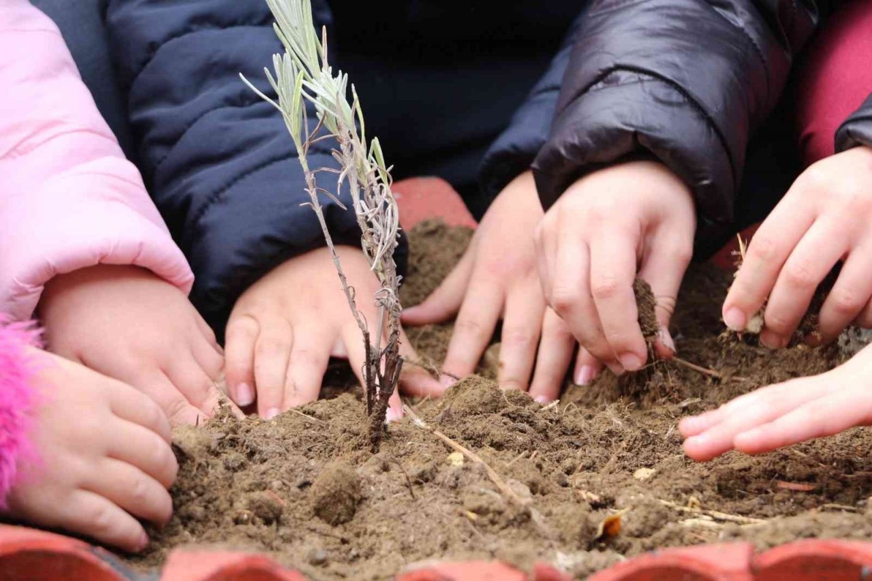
Input: What is the true 3D distance from the dirt clod at pixel <336, 494> to the dry twig at pixel <471, 457>?
A. 7.6 cm
B. 13.3 cm
Output: A.
Input: Edge to edge, how wide is the dirt clod at pixel <336, 494>?
A. 2.0 cm
B. 4.5 cm
C. 6.7 cm
D. 3.0 cm
Output: D.
